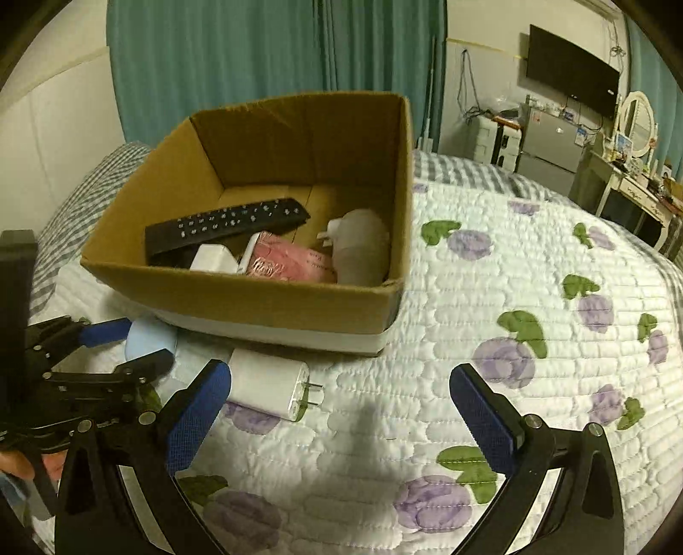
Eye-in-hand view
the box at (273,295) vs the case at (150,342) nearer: box
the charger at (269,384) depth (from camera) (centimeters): 16
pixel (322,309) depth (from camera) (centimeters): 11
